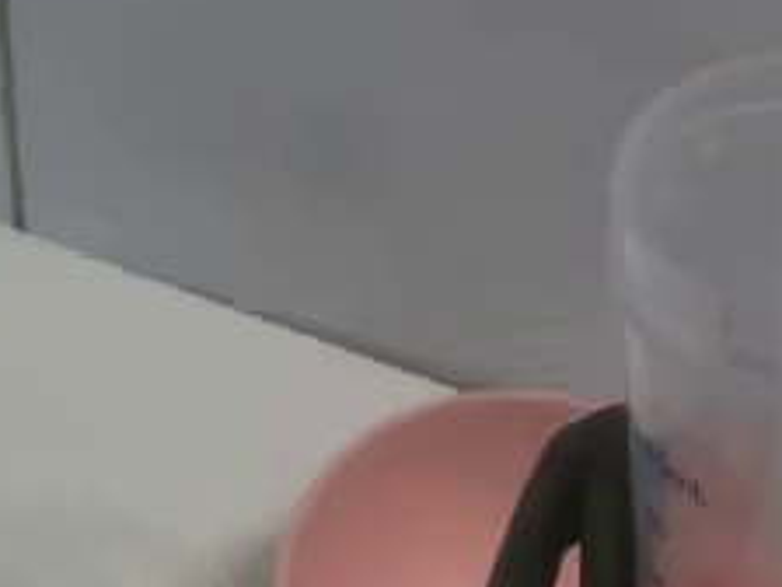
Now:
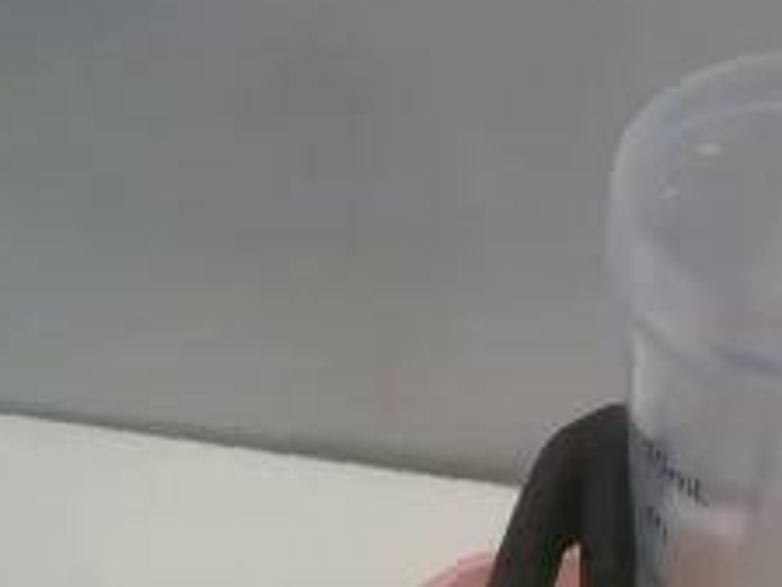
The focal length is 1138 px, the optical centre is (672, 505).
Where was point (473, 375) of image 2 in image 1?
[514, 312]
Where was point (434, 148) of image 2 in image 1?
[503, 122]
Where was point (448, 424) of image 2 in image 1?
[492, 353]
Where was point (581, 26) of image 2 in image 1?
[607, 46]
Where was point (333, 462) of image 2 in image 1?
[403, 370]
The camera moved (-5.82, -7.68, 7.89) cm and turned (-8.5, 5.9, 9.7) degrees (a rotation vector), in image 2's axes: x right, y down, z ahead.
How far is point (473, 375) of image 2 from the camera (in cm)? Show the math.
Same point in image 1: (514, 312)
Lens distortion: small
Corrected for the turn = (514, 312) rotated by (8.5, -5.9, -9.7) degrees = (338, 169)
Disparity in y = 169 − 375 = -206 px
Pixels from centre = 169 − 505 = -336 px
Depth = (focal length × move down − pixels from centre × move ahead) / disparity = (1138 × (-7.68) − (-336) × 7.89) / (-206) = (-8739.84 − (-2651.04)) / (-206) = -6088.8 / (-206) = 29.6 cm
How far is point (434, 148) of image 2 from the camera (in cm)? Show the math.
Same point in image 1: (503, 122)
Lens distortion: small
Corrected for the turn = (503, 122) rotated by (8.5, -5.9, -9.7) degrees = (283, -41)
Disparity in y = -41 − 148 = -189 px
Pixels from centre = -41 − 505 = -546 px
Depth = (focal length × move down − pixels from centre × move ahead) / disparity = (1138 × (-7.68) − (-546) × 7.89) / (-189) = (-8739.84 − (-4307.94)) / (-189) = -4431.9 / (-189) = 23.4 cm
